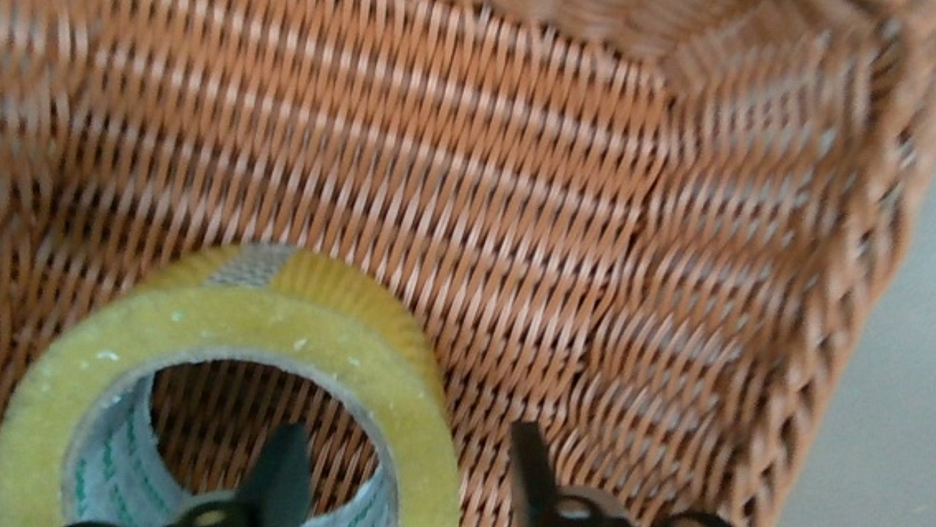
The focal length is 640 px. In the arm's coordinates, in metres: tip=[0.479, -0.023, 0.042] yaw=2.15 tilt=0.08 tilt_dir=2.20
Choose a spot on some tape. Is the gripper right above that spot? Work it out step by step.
Tape: at (76, 458)
Going straight down, the gripper lands at: (407, 455)
Offset right in the picture ≈ -0.077 m
Offset up in the picture ≈ 0.008 m
Picture right, in the arm's axes = (cos(yaw), sin(yaw)) = (cos(2.15), sin(2.15)) = (-0.547, 0.837)
Picture up, in the arm's axes = (-sin(yaw), cos(yaw)) = (-0.837, -0.547)
Move = offset right · picture right + offset up · picture up = -0.077 · (-0.547, 0.837) + 0.008 · (-0.837, -0.547) = (0.035, -0.069) m
Target = tip + move = (0.479, -0.023) + (0.035, -0.069) = (0.514, -0.092) m
Distance to move = √(0.035² + (-0.069)²) = 0.077 m
Lined up (within 0.02 m)? 0.077 ≥ 0.02, so no
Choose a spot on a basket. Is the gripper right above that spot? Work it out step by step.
Basket: at (601, 86)
Going straight down, the gripper lands at: (407, 455)
Offset right in the picture ≈ 0.062 m
Offset up in the picture ≈ 0.096 m
Picture right, in the arm's axes = (cos(yaw), sin(yaw)) = (cos(2.15), sin(2.15)) = (-0.547, 0.837)
Picture up, in the arm's axes = (-sin(yaw), cos(yaw)) = (-0.837, -0.547)
Move = offset right · picture right + offset up · picture up = 0.062 · (-0.547, 0.837) + 0.096 · (-0.837, -0.547) = (-0.114, -0.001) m
Target = tip + move = (0.479, -0.023) + (-0.114, -0.001) = (0.365, -0.024) m
Distance to move = √((-0.114)² + (-0.001)²) = 0.114 m
Lined up (within 0.02 m)? 0.114 ≥ 0.02, so no
